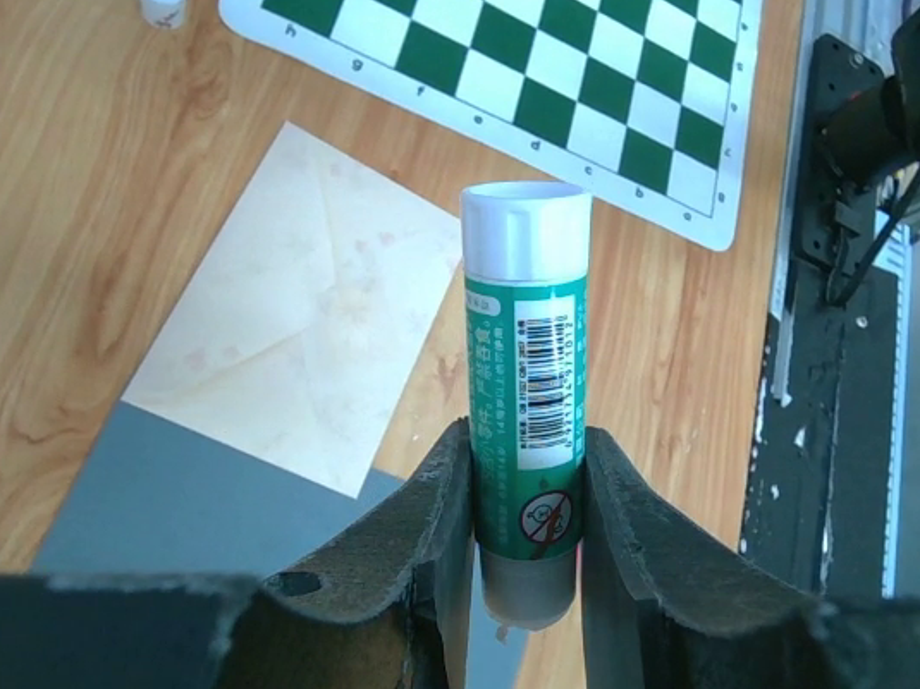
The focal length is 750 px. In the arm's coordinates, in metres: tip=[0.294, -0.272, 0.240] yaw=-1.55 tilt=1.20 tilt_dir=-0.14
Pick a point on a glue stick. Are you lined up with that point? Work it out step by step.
Glue stick: pixel (527, 217)
Spot straight below the gripper: (343, 507)
Gap right in the image ≈ -0.022 m, after correcting for the viewing angle (in raw pixels, the point is right of the landing spot)
Gap up in the image ≈ 0.022 m
Image right, in the arm's axes = (cos(yaw), sin(yaw)) = (cos(-1.55), sin(-1.55)) = (0.021, -1.000)
Image up, in the arm's axes = (-sin(yaw), cos(yaw)) = (1.000, 0.021)
Move = gap right · image right + gap up · image up = -0.022 · (0.021, -1.000) + 0.022 · (1.000, 0.021) = (0.022, 0.022) m
New position = tip + move = (0.294, -0.272) + (0.022, 0.022) = (0.316, -0.250) m
Distance to move = √(0.022² + 0.022²) = 0.031 m
Lined up (within 0.02 m)? 0.031 ≥ 0.02, so no
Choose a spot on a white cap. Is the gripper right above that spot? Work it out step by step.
White cap: pixel (527, 585)
Spot straight below the gripper: (343, 507)
Gap right in the image ≈ -0.008 m, after correcting for the viewing angle (in raw pixels, the point is right of the landing spot)
Gap up in the image ≈ -0.028 m
Image right, in the arm's axes = (cos(yaw), sin(yaw)) = (cos(-1.55), sin(-1.55)) = (0.021, -1.000)
Image up, in the arm's axes = (-sin(yaw), cos(yaw)) = (1.000, 0.021)
Move = gap right · image right + gap up · image up = -0.008 · (0.021, -1.000) + (-0.028) · (1.000, 0.021) = (-0.028, 0.007) m
New position = tip + move = (0.294, -0.272) + (-0.028, 0.007) = (0.266, -0.265) m
Distance to move = √((-0.028)² + 0.007²) = 0.029 m
Lined up (within 0.02 m)? 0.029 ≥ 0.02, so no
